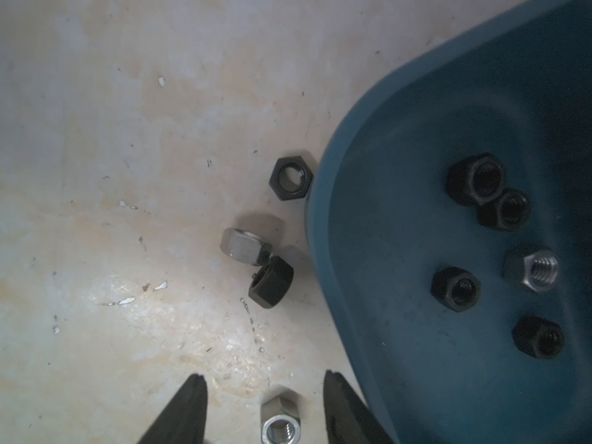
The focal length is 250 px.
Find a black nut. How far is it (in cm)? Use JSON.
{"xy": [454, 284], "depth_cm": 14.6}
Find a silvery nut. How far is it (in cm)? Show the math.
Position in the image: (279, 412)
Opposite edges: (261, 420), (299, 420)
Apparent size = 299 − 261 = 38 px
Physical size ≈ 2.4 cm
Depth = focal length × physical size / apparent size = 250 × 2.4 / 38 = 15.8 cm
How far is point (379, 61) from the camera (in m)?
0.14
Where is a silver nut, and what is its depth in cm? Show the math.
Position in the image: (242, 245)
Opposite edges: (222, 239), (270, 255)
Apparent size = √((270 − 222)² + (255 − 239)²) = 51 px
Physical size ≈ 2.8 cm
Depth = focal length × physical size / apparent size = 250 × 2.8 / 51 = 13.7 cm
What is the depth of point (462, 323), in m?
0.16
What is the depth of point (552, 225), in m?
0.15
